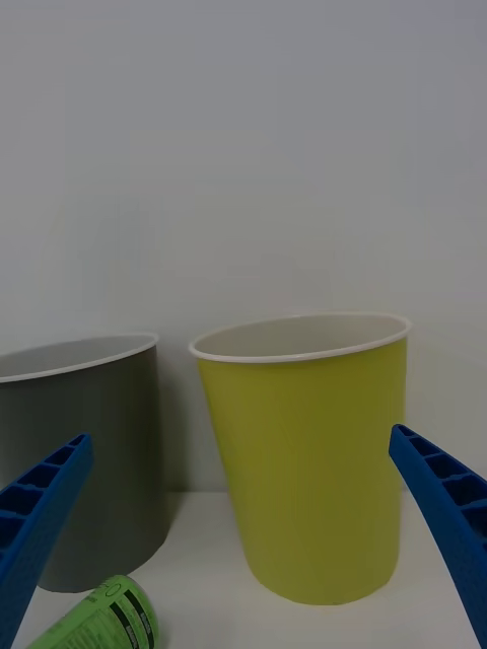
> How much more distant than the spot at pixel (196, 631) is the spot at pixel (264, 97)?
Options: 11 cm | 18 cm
11 cm
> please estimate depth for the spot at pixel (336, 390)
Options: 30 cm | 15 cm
30 cm
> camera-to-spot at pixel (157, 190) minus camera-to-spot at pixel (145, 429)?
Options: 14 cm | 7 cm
7 cm
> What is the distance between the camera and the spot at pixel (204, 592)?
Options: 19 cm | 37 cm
37 cm
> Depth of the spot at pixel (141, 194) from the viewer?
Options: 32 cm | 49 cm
49 cm
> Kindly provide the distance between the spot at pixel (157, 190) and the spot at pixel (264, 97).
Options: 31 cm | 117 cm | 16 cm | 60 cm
16 cm
